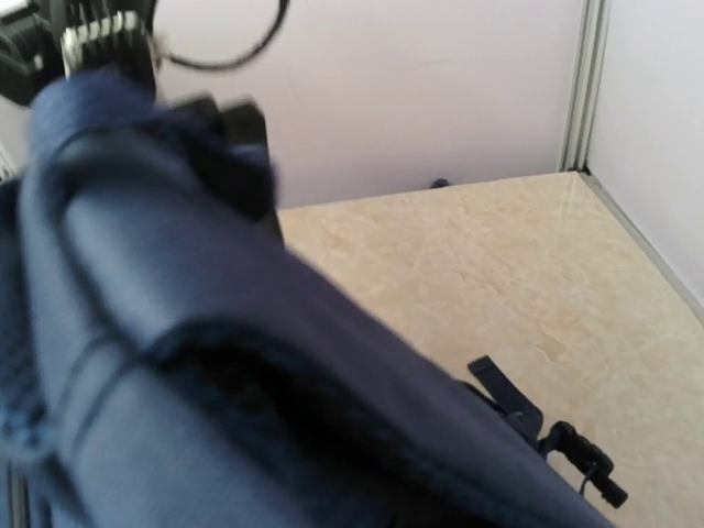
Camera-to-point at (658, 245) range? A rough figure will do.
approx. 71 cm
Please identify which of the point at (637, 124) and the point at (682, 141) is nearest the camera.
the point at (682, 141)
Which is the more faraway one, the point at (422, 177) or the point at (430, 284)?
the point at (422, 177)
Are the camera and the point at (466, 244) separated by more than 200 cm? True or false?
false
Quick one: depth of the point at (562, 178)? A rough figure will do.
approx. 84 cm
